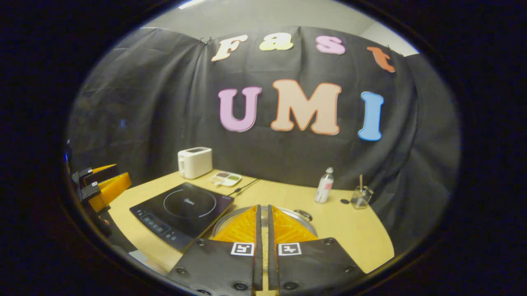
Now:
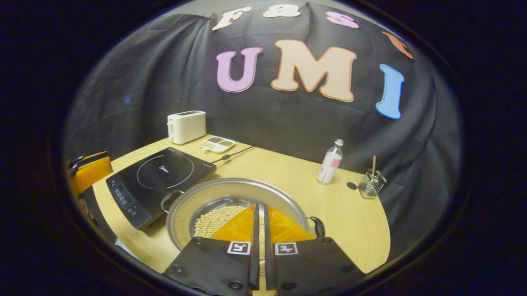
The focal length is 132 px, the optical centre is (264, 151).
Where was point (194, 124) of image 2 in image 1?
[203, 160]
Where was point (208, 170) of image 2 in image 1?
[228, 202]
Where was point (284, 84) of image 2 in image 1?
[282, 124]
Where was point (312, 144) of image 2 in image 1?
[308, 172]
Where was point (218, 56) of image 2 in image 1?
[220, 94]
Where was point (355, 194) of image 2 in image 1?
[348, 207]
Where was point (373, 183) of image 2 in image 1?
[362, 196]
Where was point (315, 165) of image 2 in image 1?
[312, 189]
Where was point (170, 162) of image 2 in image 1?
[192, 195]
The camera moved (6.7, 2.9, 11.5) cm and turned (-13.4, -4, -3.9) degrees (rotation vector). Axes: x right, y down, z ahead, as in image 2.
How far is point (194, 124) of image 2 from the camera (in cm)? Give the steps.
Same point in image 1: (203, 160)
Lens distortion: too large to triangulate
Depth ≈ 64.2 cm
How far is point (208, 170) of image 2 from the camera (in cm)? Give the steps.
Same point in image 1: (228, 202)
Lens distortion: too large to triangulate
Depth ≈ 38.8 cm
